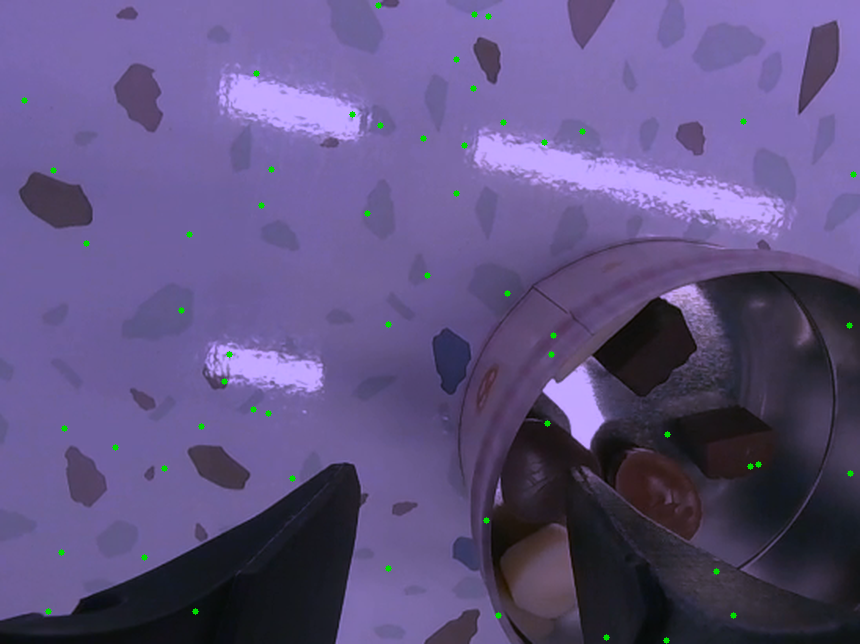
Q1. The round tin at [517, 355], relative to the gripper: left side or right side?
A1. right

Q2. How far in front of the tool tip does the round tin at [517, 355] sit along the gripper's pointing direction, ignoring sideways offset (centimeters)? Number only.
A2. 3.2

